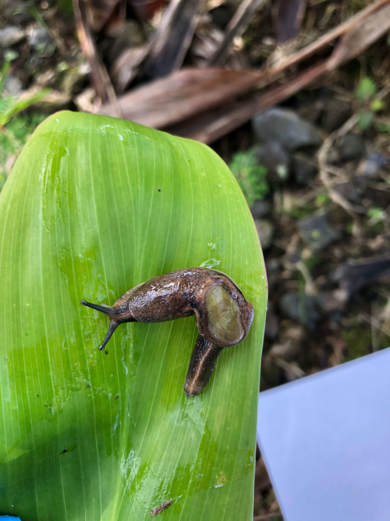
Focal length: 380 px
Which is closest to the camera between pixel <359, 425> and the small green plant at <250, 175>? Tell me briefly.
Going with pixel <359, 425>.

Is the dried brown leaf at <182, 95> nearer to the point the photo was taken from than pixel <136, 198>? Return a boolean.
false

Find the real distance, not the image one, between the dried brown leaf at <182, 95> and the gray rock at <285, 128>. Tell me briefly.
approx 5.0 cm

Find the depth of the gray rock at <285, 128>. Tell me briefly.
17.8 cm from the camera.

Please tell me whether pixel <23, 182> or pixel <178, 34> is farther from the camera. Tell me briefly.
Pixel <178, 34>, by depth.

